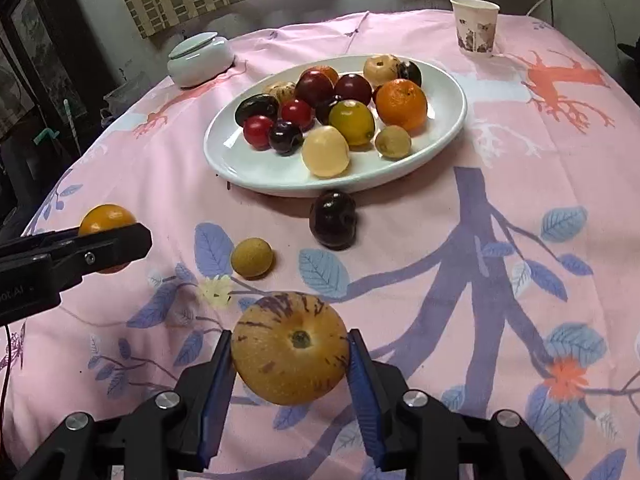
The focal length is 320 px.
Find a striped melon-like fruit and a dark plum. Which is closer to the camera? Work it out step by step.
Striped melon-like fruit: pixel (291, 348), depth: about 9.7 cm
Dark plum: pixel (332, 220), depth: about 19.9 cm
Compare the depths: 9.7 < 19.9
Closer: striped melon-like fruit
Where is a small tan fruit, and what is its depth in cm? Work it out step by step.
Location: (251, 257)
Edge pixels: (235, 272), (270, 245)
Size in pixels = sqrt((270 - 235)^2 + (272 - 245)^2) = 44 px
True size: about 3.0 cm
Depth = focal length * true size / size in pixels = 320 * 3.0 / 44 = 21.8 cm
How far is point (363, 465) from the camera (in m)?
0.128
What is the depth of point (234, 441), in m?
0.151
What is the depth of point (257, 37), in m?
0.650
